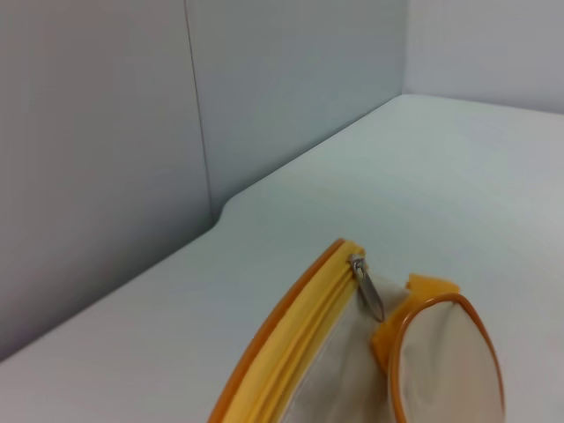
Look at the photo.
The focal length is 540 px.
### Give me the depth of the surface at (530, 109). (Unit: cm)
Around 69.2 centimetres.

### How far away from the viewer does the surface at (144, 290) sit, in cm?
40.4 centimetres or so.

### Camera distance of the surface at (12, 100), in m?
That's 0.347 metres.

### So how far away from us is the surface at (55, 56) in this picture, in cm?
Close to 36.2 centimetres.

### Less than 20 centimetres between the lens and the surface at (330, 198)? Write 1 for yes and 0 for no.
0

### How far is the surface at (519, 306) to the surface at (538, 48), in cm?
Estimated: 43.6 centimetres.

